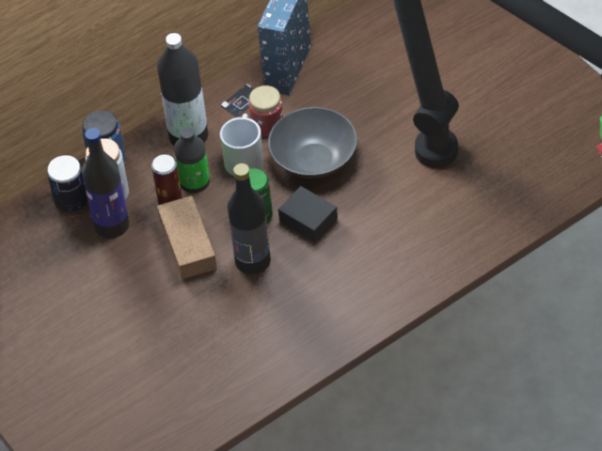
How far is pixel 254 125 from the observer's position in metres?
4.48

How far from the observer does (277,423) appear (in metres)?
4.99

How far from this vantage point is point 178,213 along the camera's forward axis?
4.40 metres

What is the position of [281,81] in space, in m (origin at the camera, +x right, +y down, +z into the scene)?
(-0.043, -0.320, 4.616)

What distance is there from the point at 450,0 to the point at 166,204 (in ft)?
2.88

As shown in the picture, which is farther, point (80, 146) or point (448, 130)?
point (80, 146)

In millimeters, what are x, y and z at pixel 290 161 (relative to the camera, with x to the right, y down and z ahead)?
(-24, -140, 4524)

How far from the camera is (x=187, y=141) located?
438.5 cm

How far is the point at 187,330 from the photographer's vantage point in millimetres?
4273

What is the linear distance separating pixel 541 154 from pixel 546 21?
21.70 inches

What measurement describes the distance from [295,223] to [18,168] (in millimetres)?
923

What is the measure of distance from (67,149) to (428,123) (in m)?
1.08

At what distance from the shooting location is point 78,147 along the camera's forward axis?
5.10 metres

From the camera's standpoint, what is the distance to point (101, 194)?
431.4cm

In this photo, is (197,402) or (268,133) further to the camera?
(268,133)

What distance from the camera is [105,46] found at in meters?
4.92
